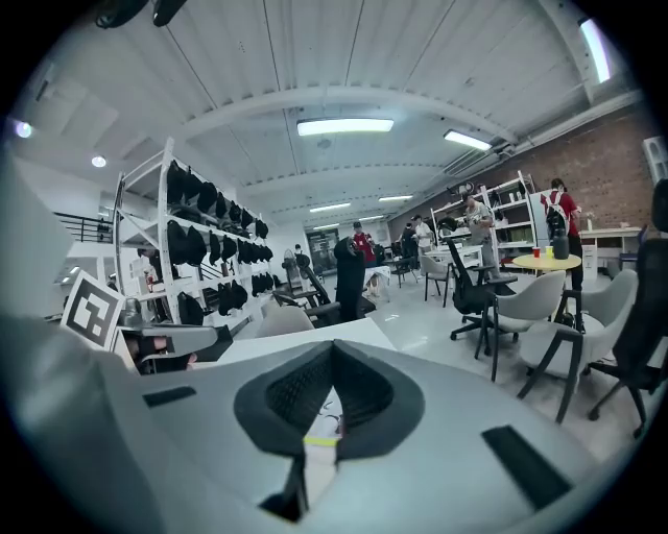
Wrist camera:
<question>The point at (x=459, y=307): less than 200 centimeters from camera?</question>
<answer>Yes.</answer>
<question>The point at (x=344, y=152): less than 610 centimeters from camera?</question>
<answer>Yes.</answer>
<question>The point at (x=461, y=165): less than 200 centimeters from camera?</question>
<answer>No.</answer>
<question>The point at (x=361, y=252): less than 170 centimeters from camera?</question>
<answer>Yes.</answer>
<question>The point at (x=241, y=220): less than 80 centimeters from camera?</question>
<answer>No.</answer>
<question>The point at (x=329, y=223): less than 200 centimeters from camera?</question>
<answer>No.</answer>
